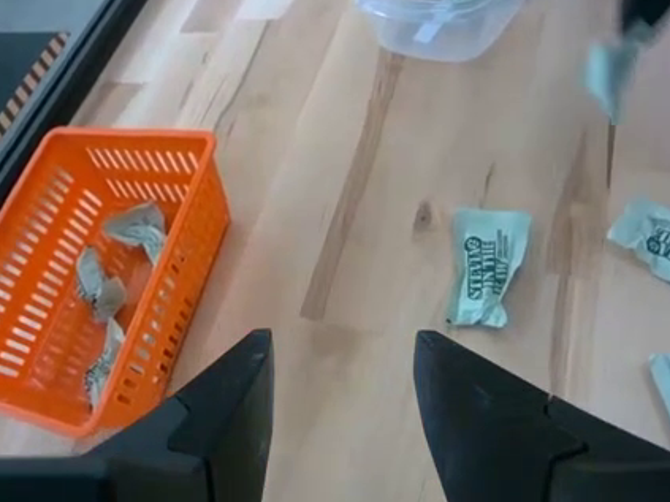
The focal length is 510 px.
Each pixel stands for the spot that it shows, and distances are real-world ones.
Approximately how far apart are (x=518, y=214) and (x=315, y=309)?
10.8 cm

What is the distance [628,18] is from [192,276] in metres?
0.23

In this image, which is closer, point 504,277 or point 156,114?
point 504,277

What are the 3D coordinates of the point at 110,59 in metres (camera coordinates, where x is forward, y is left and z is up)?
(0.399, 0.180, 0.153)

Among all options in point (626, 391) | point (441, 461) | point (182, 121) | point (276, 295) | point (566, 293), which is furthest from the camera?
point (182, 121)

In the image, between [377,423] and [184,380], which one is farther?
[184,380]

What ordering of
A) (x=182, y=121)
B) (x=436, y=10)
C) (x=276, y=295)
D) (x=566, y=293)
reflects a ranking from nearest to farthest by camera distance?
(x=566, y=293) → (x=276, y=295) → (x=436, y=10) → (x=182, y=121)

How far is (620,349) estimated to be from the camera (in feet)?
0.72

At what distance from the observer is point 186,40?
0.39m

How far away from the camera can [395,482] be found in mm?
211

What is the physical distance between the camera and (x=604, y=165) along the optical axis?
26.3 centimetres

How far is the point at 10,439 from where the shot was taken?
25.7 cm

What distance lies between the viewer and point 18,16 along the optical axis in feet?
6.91

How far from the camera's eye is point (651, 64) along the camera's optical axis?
0.940ft

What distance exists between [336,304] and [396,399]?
5.5 cm

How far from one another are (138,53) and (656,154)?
0.35 m

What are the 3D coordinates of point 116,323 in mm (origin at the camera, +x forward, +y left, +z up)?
(270, 119, -40)

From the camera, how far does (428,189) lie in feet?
0.91

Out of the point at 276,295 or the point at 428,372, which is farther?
the point at 276,295

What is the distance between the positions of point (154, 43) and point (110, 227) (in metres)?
0.19

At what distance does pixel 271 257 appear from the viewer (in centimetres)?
27.8

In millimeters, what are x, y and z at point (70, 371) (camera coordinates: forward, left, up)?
(269, 145, -66)

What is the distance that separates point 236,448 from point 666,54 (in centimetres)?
31.8
